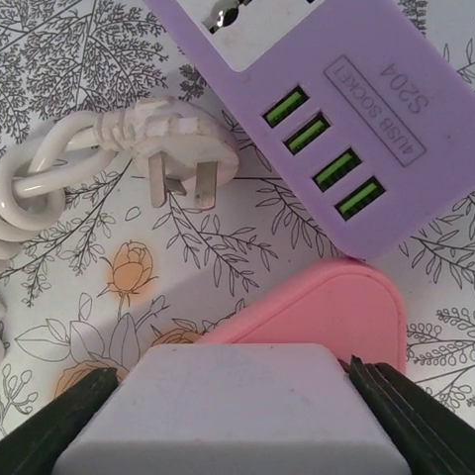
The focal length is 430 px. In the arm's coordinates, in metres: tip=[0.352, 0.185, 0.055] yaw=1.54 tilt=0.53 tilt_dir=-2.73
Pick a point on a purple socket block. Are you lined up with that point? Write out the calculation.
Purple socket block: pixel (362, 61)
Going straight down, the gripper lands at: (242, 392)
Error right in the image ~ 0.028 m
Error up in the image ~ 0.079 m
Image right, in the arm's axes = (cos(yaw), sin(yaw)) = (cos(1.54), sin(1.54)) = (0.031, 1.000)
Image up, in the arm's axes = (-sin(yaw), cos(yaw)) = (-1.000, 0.031)
Move = error right * image right + error up * image up = 0.028 * (0.031, 1.000) + 0.079 * (-1.000, 0.031) = (-0.078, 0.030) m
Target = tip + move = (0.352, 0.185) + (-0.078, 0.030) = (0.274, 0.215) m
Length of the move = sqrt((-0.078)**2 + 0.030**2) = 0.084 m
Lined up (within 0.02 m)? 0.084 >= 0.02, so no
